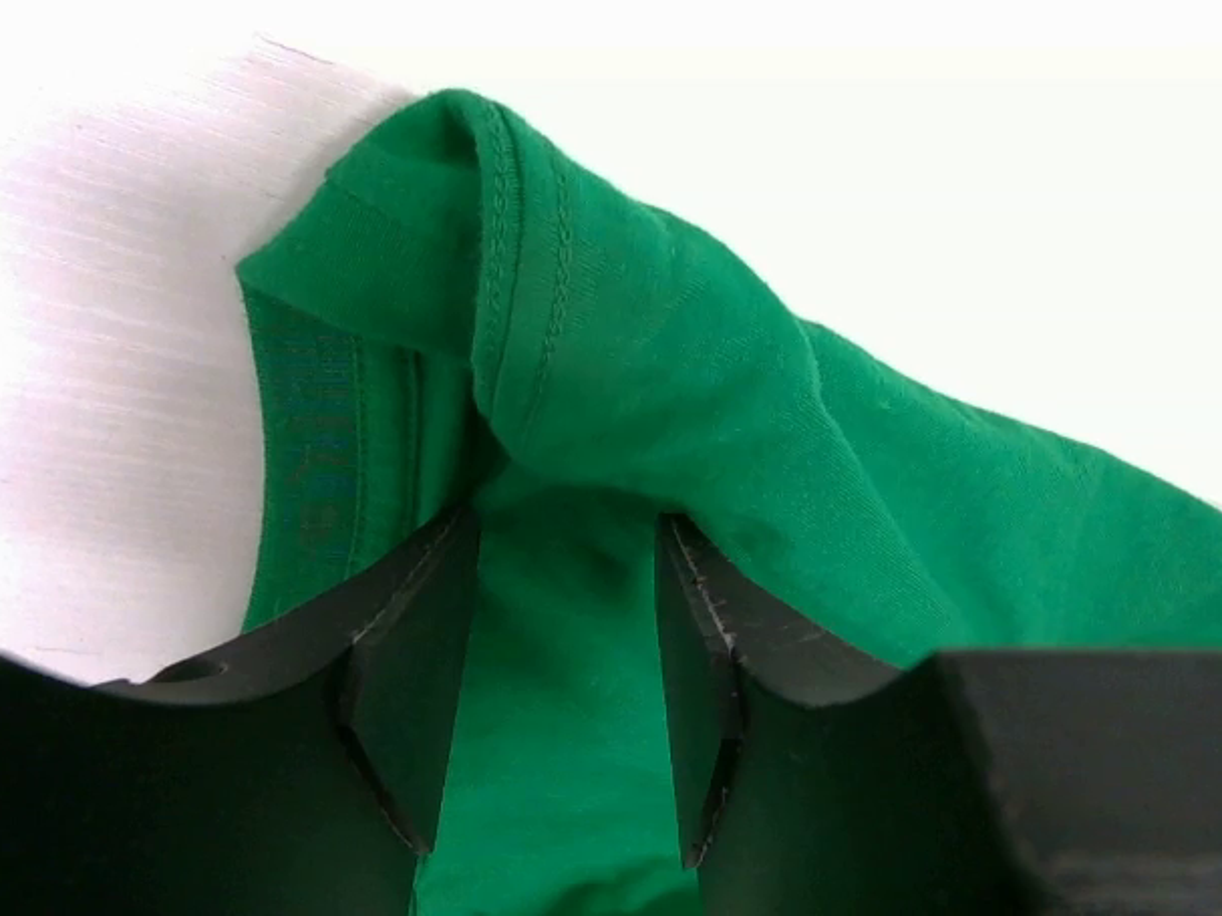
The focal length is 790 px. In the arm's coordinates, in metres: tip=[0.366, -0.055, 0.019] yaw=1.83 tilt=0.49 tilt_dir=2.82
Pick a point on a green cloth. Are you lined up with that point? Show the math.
Green cloth: pixel (488, 327)
Where the gripper would land: (556, 515)
Gap right in the image ≈ -0.012 m
Gap up in the image ≈ 0.042 m
Image right, in the arm's axes = (cos(yaw), sin(yaw)) = (cos(1.83), sin(1.83)) = (-0.256, 0.967)
Image up, in the arm's axes = (-sin(yaw), cos(yaw)) = (-0.967, -0.256)
Move = gap right * image right + gap up * image up = -0.012 * (-0.256, 0.967) + 0.042 * (-0.967, -0.256) = (-0.038, -0.022) m
Target = tip + move = (0.366, -0.055) + (-0.038, -0.022) = (0.328, -0.077) m
Length of the move = sqrt((-0.038)^2 + (-0.022)^2) = 0.044 m
Lined up (within 0.02 m)? 0.044 >= 0.02, so no
